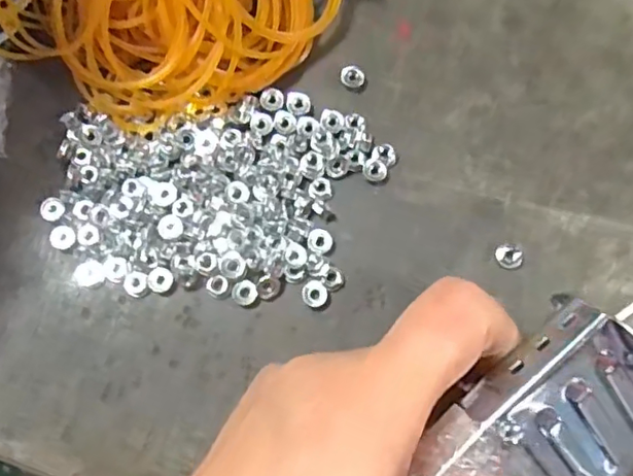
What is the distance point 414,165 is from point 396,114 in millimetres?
22

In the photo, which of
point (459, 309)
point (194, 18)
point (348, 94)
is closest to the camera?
point (459, 309)

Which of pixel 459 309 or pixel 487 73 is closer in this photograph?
pixel 459 309

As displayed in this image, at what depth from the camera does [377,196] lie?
0.227 meters

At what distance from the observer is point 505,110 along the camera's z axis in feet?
0.778

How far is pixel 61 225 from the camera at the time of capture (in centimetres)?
21.8

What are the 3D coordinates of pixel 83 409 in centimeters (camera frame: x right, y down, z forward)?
(-8.1, 6.0, 20.8)

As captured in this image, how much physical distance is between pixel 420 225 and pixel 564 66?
8.8 cm

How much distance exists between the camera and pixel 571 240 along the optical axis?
227mm

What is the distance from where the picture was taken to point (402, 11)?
24.8 cm

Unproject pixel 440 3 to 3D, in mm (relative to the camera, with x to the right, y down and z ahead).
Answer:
(50, -96, 249)

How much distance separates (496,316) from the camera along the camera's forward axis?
0.527 feet

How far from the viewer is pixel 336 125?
0.750 feet

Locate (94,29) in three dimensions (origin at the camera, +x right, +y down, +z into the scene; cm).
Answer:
(-8.1, -7.6, 21.6)

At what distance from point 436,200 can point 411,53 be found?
0.062m

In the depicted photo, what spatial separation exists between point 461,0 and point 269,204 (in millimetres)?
118

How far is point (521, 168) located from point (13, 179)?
193 mm

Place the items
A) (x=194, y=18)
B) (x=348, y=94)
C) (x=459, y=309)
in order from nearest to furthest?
1. (x=459, y=309)
2. (x=194, y=18)
3. (x=348, y=94)

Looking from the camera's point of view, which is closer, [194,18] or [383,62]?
[194,18]

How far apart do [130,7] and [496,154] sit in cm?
14.6

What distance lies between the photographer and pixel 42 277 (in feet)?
0.713

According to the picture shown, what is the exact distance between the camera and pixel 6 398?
0.682 ft
